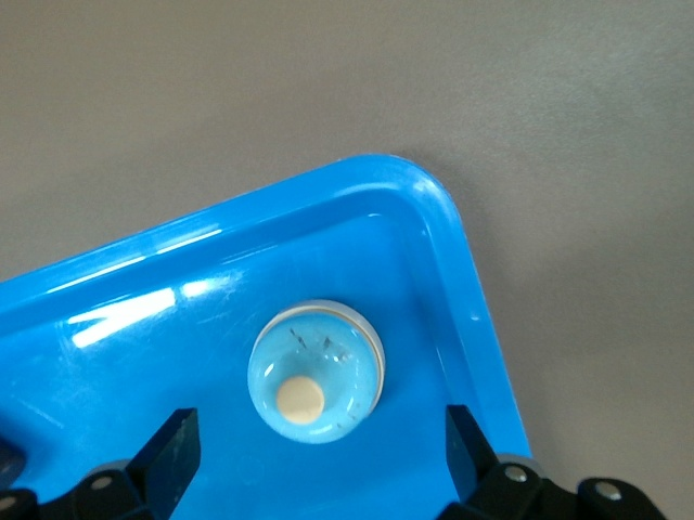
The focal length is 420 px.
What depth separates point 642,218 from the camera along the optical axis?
18.9 cm

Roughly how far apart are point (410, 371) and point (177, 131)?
0.168 meters

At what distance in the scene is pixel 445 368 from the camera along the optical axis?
8.05 inches

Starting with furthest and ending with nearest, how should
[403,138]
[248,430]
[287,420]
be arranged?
[248,430] > [403,138] > [287,420]

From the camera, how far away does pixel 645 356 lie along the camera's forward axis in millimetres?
196

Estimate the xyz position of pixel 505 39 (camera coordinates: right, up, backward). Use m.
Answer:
(0.070, 0.100, -0.187)

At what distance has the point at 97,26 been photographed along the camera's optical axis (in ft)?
0.686

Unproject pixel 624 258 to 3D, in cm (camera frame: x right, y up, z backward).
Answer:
(12.7, 0.2, -19.2)

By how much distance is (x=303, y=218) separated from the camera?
0.183 metres

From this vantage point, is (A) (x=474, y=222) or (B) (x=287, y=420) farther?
(A) (x=474, y=222)

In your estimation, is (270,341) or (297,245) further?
(297,245)

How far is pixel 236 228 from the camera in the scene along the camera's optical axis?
0.178 metres

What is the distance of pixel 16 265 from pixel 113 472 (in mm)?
183

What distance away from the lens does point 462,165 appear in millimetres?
196

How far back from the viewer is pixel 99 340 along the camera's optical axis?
0.742ft

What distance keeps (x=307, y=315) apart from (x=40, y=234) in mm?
160

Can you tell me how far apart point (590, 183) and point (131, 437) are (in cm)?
26.9

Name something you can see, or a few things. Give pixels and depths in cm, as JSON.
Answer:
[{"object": "bell", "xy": [316, 371], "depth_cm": 17.4}]
